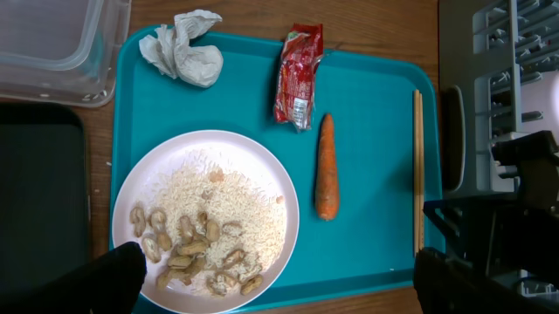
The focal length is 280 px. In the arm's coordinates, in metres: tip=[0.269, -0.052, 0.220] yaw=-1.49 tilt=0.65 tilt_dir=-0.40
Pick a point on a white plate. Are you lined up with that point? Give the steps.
White plate: pixel (230, 149)
Where the gripper would land if lowered straight down: (210, 211)
Gap right in the picture: about 0.018 m
Gap up in the picture: about 0.067 m
Picture right, in the arm's axes = (cos(yaw), sin(yaw)) = (cos(-1.49), sin(-1.49)) = (0.081, -0.997)
Picture up, in the arm's axes = (-sin(yaw), cos(yaw)) = (0.997, 0.081)
Move = gap right * picture right + gap up * picture up = 0.018 * (0.081, -0.997) + 0.067 * (0.997, 0.081) = (0.068, -0.013) m
New position = tip + move = (0.269, -0.052) + (0.068, -0.013) = (0.337, -0.065) m
Distance to move = sqrt(0.068^2 + (-0.013)^2) = 0.069 m
Lined up (within 0.02 m)? 0.069 >= 0.02, so no
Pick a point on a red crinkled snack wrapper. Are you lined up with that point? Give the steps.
Red crinkled snack wrapper: pixel (303, 47)
Where the gripper would land if lowered straight down: (210, 211)
Gap right in the picture: about 0.100 m
Gap up in the picture: about 0.192 m
Picture right, in the arm's axes = (cos(yaw), sin(yaw)) = (cos(-1.49), sin(-1.49)) = (0.081, -0.997)
Picture up, in the arm's axes = (-sin(yaw), cos(yaw)) = (0.997, 0.081)
Move = gap right * picture right + gap up * picture up = 0.100 * (0.081, -0.997) + 0.192 * (0.997, 0.081) = (0.200, -0.084) m
New position = tip + move = (0.269, -0.052) + (0.200, -0.084) = (0.469, -0.136) m
Distance to move = sqrt(0.200^2 + (-0.084)^2) = 0.217 m
Lined up (within 0.02 m)? 0.217 >= 0.02, so no
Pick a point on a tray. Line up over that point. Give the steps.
Tray: pixel (352, 258)
Where the gripper would land if lowered straight down: (210, 211)
Gap right in the picture: about 0.180 m
Gap up in the picture: about -0.063 m
Picture right, in the arm's axes = (cos(yaw), sin(yaw)) = (cos(-1.49), sin(-1.49)) = (0.081, -0.997)
Picture up, in the arm's axes = (-sin(yaw), cos(yaw)) = (0.997, 0.081)
Move = gap right * picture right + gap up * picture up = 0.180 * (0.081, -0.997) + (-0.063) * (0.997, 0.081) = (-0.048, -0.185) m
New position = tip + move = (0.269, -0.052) + (-0.048, -0.185) = (0.221, -0.237) m
Distance to move = sqrt((-0.048)^2 + (-0.185)^2) = 0.191 m
Lined up already (within 0.02 m)? 0.191 >= 0.02, so no
